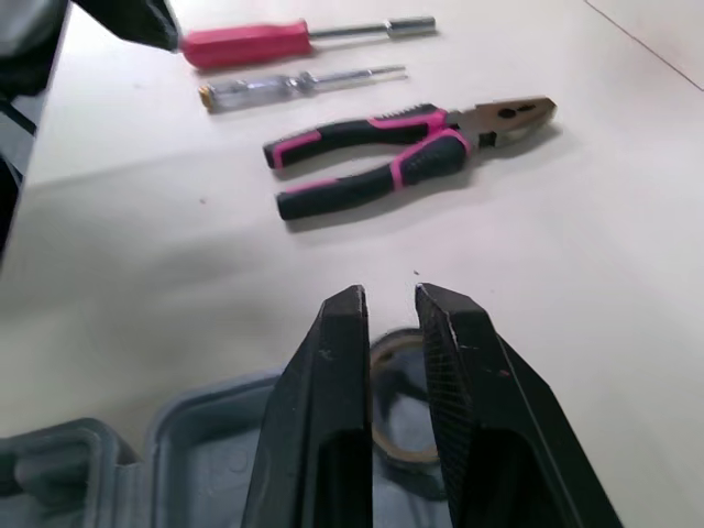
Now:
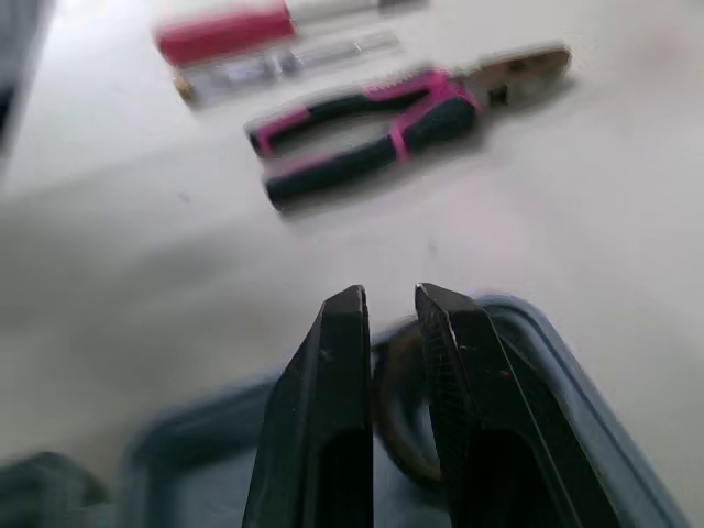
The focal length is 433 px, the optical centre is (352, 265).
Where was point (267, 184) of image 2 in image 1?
[278, 198]
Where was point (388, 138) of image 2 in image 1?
[388, 167]
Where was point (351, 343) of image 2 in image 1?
on the gripper
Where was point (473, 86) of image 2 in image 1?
[466, 127]
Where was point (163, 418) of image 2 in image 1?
[185, 399]
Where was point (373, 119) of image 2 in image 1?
[376, 146]
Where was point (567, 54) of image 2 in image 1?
[551, 103]
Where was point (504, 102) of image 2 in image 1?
[493, 145]
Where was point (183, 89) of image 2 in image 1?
[204, 94]
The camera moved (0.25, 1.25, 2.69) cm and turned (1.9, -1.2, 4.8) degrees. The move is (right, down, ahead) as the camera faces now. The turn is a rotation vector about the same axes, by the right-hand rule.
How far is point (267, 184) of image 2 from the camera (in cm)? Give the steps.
In image 1: (278, 198)
Lens distortion: small
Without the rotation = (278, 198) rotated by (-1.9, 1.2, -4.8) degrees = (283, 219)
Parallax in y = 219 − 184 = 35 px
Pixels from centre = 219 − 265 = -46 px
Depth = (focal length × move down − pixels from centre × move ahead) ÷ parallax = (433 × 1.25 − (-46) × 2.69) ÷ 35 = (541.25 − (-123.74)) ÷ 35 = 664.99 ÷ 35 = 19.0 cm
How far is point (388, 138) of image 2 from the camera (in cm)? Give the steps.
In image 1: (388, 167)
Lens distortion: small
Without the rotation = (388, 167) rotated by (-1.9, 1.2, -4.8) degrees = (389, 179)
Parallax in y = 179 − 138 = 41 px
Pixels from centre = 179 − 265 = -86 px
Depth = (focal length × move down − pixels from centre × move ahead) ÷ parallax = (433 × 1.25 − (-86) × 2.69) ÷ 41 = (541.25 − (-231.34)) ÷ 41 = 772.59 ÷ 41 = 18.8 cm
